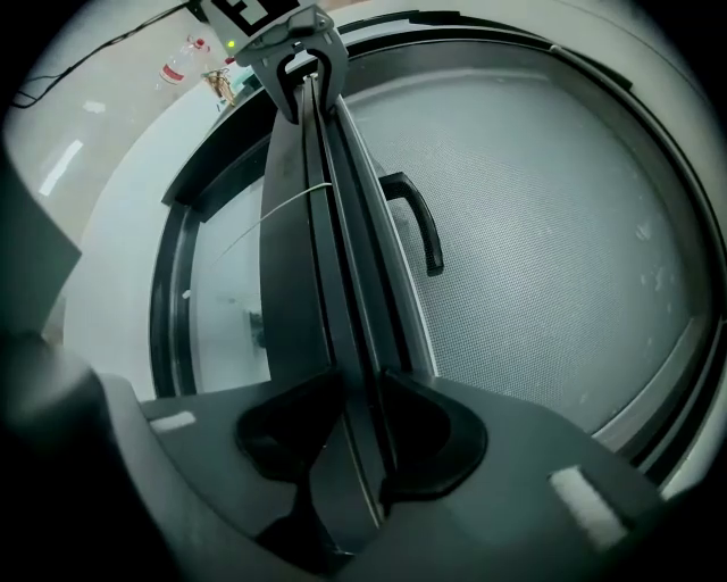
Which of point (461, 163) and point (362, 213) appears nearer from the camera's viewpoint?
point (362, 213)

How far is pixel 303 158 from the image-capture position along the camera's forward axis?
136 millimetres

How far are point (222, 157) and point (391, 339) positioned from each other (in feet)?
2.681

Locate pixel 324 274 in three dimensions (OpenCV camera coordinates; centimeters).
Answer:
(-2.4, -0.7, 11.0)

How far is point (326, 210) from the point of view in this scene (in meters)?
0.117

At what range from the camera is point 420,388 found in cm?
6.3

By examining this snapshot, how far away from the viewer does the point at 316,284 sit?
11.1 centimetres

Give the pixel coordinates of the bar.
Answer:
[323,251]

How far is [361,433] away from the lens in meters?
0.088

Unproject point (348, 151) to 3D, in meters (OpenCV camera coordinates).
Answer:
(-0.011, -0.114, 0.125)

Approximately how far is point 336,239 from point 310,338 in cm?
6.8

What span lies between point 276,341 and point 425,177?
22.6 cm

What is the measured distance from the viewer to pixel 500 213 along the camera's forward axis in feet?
0.492

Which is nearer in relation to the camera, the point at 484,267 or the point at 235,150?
the point at 484,267

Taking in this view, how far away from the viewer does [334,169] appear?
0.124 metres

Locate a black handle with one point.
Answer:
(426, 223)

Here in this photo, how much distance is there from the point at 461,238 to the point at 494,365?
0.433ft

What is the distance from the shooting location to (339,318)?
10.4 cm

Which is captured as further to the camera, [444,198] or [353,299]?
[444,198]
